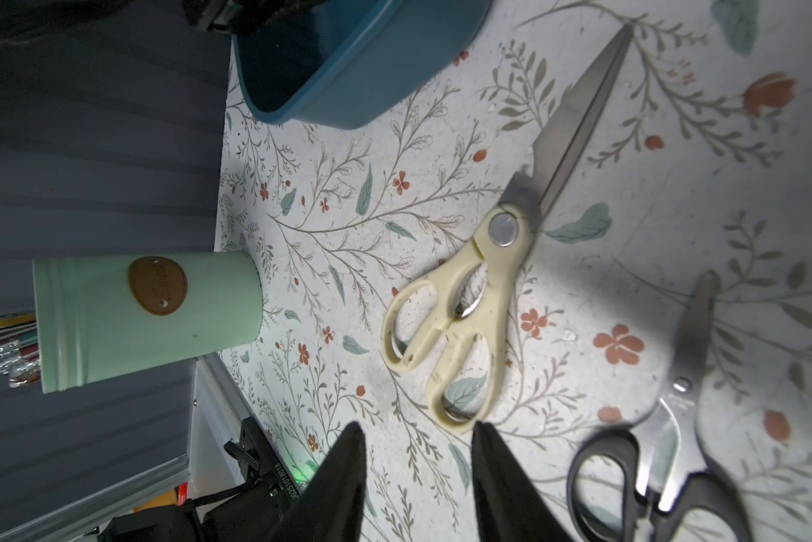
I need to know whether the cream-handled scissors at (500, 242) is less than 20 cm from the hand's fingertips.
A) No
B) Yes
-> B) Yes
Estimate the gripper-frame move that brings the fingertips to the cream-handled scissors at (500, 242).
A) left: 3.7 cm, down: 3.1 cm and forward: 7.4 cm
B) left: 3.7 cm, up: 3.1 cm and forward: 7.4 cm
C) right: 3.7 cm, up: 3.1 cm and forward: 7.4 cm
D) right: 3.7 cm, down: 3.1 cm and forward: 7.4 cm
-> C) right: 3.7 cm, up: 3.1 cm and forward: 7.4 cm
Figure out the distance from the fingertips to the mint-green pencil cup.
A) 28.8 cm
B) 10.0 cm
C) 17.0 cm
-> A) 28.8 cm
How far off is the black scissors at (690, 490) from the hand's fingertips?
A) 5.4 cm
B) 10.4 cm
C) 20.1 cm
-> B) 10.4 cm
